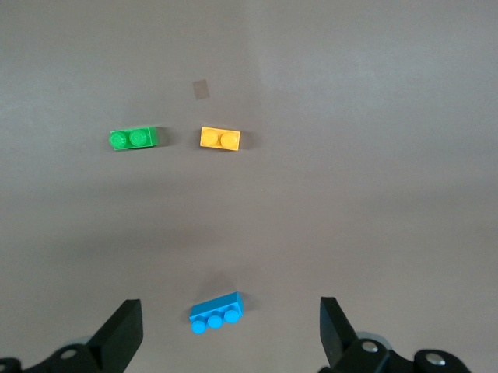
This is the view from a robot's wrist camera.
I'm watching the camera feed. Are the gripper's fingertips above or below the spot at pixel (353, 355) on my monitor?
Above.
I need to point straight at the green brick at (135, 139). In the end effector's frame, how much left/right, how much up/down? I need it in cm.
17.2 centimetres left; 11.4 centimetres up.
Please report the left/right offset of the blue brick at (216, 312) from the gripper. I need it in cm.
5.4 centimetres left.
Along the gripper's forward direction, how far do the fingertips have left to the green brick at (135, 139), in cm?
Approximately 31.5 centimetres.
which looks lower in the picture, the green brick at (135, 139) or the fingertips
The fingertips.
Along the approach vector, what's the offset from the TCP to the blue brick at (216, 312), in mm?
Approximately 368 millimetres.
